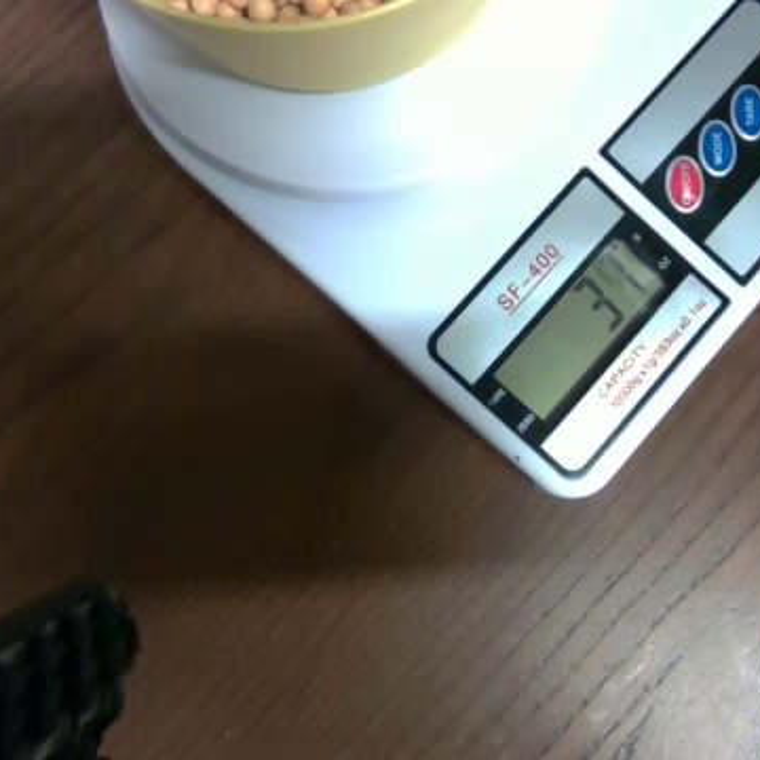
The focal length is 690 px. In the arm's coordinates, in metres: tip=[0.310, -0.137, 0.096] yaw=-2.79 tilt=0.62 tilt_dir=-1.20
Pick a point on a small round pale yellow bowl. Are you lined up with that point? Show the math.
Small round pale yellow bowl: pixel (351, 51)
Where the gripper would land if it went straight down: (458, 556)
Offset right in the picture ≈ -0.023 m
Offset up in the picture ≈ 0.110 m
Picture right, in the arm's axes = (cos(yaw), sin(yaw)) = (cos(-2.79), sin(-2.79)) = (-0.939, -0.344)
Picture up, in the arm's axes = (-sin(yaw), cos(yaw)) = (0.344, -0.939)
Move = offset right * picture right + offset up * picture up = -0.023 * (-0.939, -0.344) + 0.110 * (0.344, -0.939) = (0.059, -0.095) m
Goal = tip + move = (0.310, -0.137) + (0.059, -0.095) = (0.369, -0.232) m
Length of the move = sqrt(0.059^2 + (-0.095)^2) = 0.112 m
Lined up (within 0.02 m)? 0.112 >= 0.02, so no
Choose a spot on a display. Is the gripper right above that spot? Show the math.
Display: pixel (613, 294)
Where the gripper would land if it went straight down: (458, 556)
Offset right in the picture ≈ 0.042 m
Offset up in the picture ≈ 0.072 m
Picture right, in the arm's axes = (cos(yaw), sin(yaw)) = (cos(-2.79), sin(-2.79)) = (-0.939, -0.344)
Picture up, in the arm's axes = (-sin(yaw), cos(yaw)) = (0.344, -0.939)
Move = offset right * picture right + offset up * picture up = 0.042 * (-0.939, -0.344) + 0.072 * (0.344, -0.939) = (-0.015, -0.082) m
Goal = tip + move = (0.310, -0.137) + (-0.015, -0.082) = (0.295, -0.219) m
Length of the move = sqrt((-0.015)^2 + (-0.082)^2) = 0.083 m
Lined up (within 0.02 m)? 0.083 >= 0.02, so no
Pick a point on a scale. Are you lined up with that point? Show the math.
Scale: pixel (547, 203)
Where the gripper would land if it went straight down: (458, 556)
Offset right in the picture ≈ 0.024 m
Offset up in the picture ≈ 0.097 m
Picture right, in the arm's axes = (cos(yaw), sin(yaw)) = (cos(-2.79), sin(-2.79)) = (-0.939, -0.344)
Picture up, in the arm's axes = (-sin(yaw), cos(yaw)) = (0.344, -0.939)
Move = offset right * picture right + offset up * picture up = 0.024 * (-0.939, -0.344) + 0.097 * (0.344, -0.939) = (0.011, -0.099) m
Goal = tip + move = (0.310, -0.137) + (0.011, -0.099) = (0.321, -0.236) m
Length of the move = sqrt(0.011^2 + (-0.099)^2) = 0.100 m
Lined up (within 0.02 m)? 0.100 >= 0.02, so no
